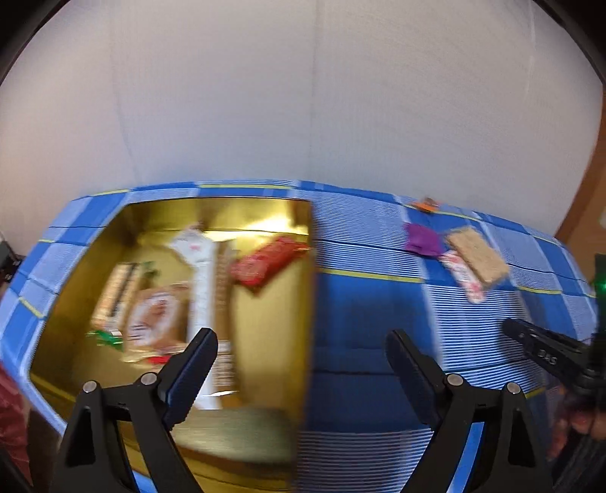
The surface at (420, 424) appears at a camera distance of 13.9 centimeters.
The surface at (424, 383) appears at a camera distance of 6.7 centimeters.
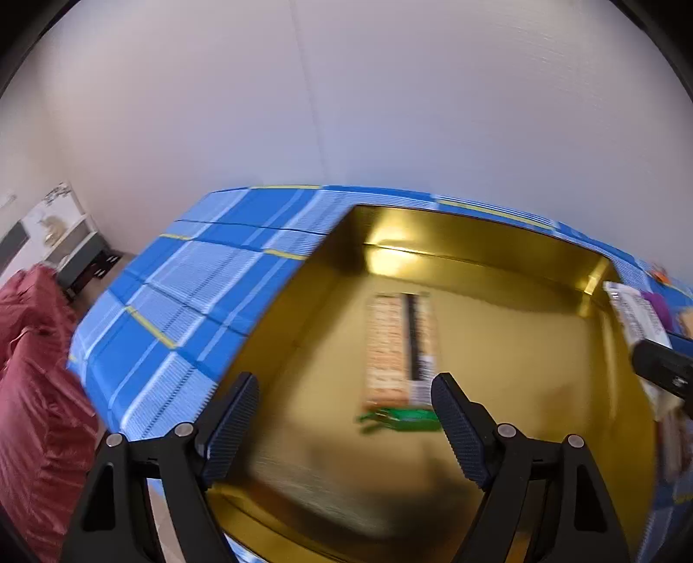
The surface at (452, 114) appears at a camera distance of 26.9 centimeters.
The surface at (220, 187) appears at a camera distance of 54.7 centimeters.
